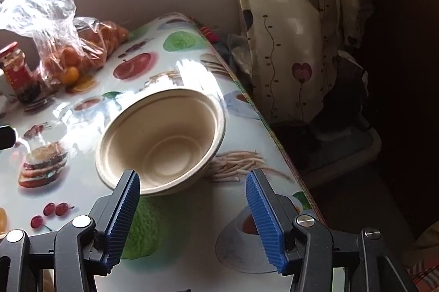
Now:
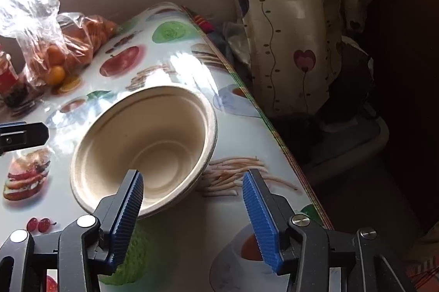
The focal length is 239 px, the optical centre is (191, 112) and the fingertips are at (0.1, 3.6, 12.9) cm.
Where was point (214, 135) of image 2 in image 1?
[222, 131]
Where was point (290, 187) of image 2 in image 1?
[283, 176]
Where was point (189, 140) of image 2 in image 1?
[199, 136]
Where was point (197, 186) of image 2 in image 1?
[205, 174]
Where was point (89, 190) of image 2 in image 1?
[112, 173]
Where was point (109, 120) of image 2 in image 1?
[129, 116]
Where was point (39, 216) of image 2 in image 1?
[56, 201]
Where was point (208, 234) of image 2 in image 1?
[214, 213]
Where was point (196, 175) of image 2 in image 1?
[203, 165]
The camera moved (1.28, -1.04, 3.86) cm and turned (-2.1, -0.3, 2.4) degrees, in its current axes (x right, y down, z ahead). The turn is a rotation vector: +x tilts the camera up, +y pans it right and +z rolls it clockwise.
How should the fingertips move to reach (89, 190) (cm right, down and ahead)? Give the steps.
In image 1: (112, 173)
Lens distortion: too large to triangulate
Estimated depth ≈ 17.3 cm
Right of the camera ≈ -8.2 cm
Down from the camera ≈ 6.3 cm
From the fingertips = (right, down, depth) − fingertips = (-8.2, 6.3, 17.3) − (0.1, 3.6, 12.9) = (-8.3, 2.7, 4.4) cm
Between the fingers? no
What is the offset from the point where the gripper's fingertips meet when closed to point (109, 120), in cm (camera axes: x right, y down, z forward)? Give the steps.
In image 1: (129, 116)
Lens distortion: too large to triangulate
Estimated depth ≈ 22.6 cm
Right of the camera ≈ -8.0 cm
Down from the camera ≈ 0.8 cm
From the fingertips = (right, down, depth) − fingertips = (-8.0, 0.8, 22.6) − (0.1, 3.6, 12.9) = (-8.1, -2.8, 9.7) cm
Between the fingers? no
